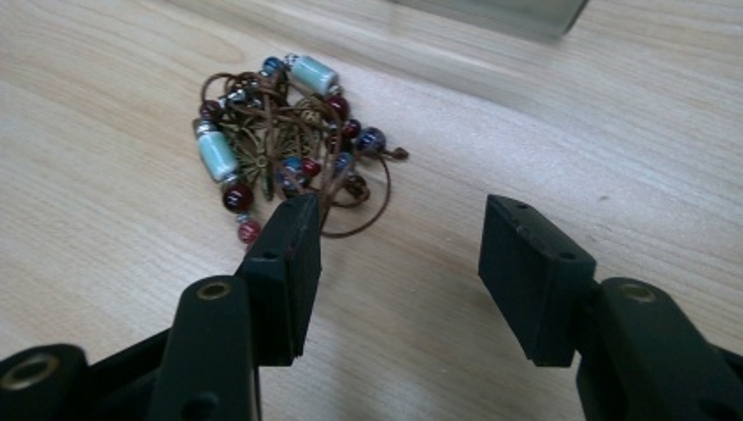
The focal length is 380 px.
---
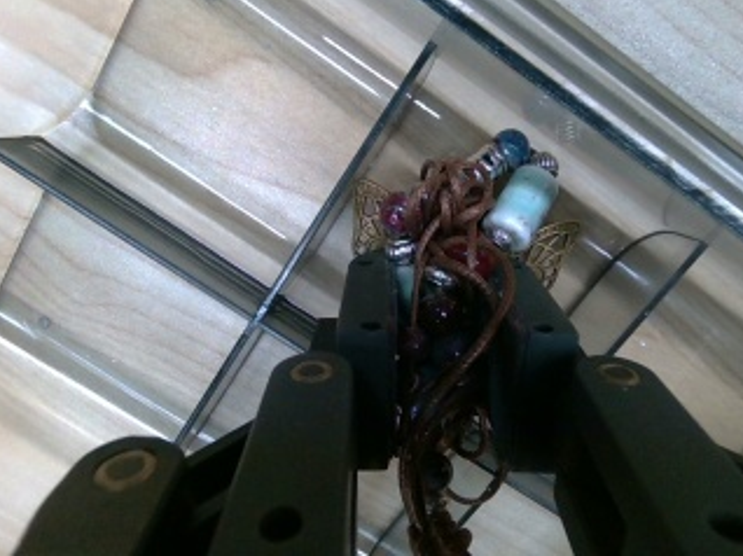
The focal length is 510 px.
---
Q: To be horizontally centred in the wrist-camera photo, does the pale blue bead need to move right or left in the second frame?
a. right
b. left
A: b
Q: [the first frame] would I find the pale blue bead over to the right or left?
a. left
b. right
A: a
